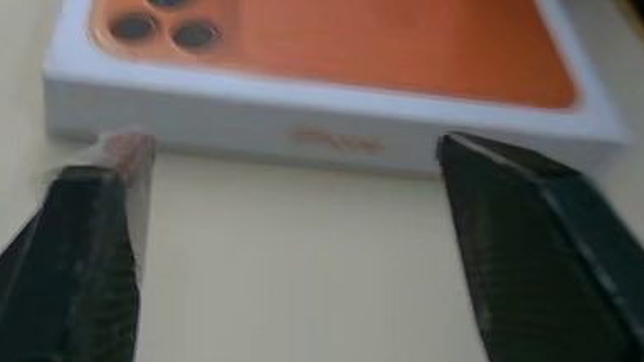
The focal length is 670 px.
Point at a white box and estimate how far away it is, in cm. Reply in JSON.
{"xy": [221, 108], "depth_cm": 18.7}
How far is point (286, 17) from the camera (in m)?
0.208
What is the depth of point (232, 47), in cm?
19.5
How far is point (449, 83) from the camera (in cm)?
20.1
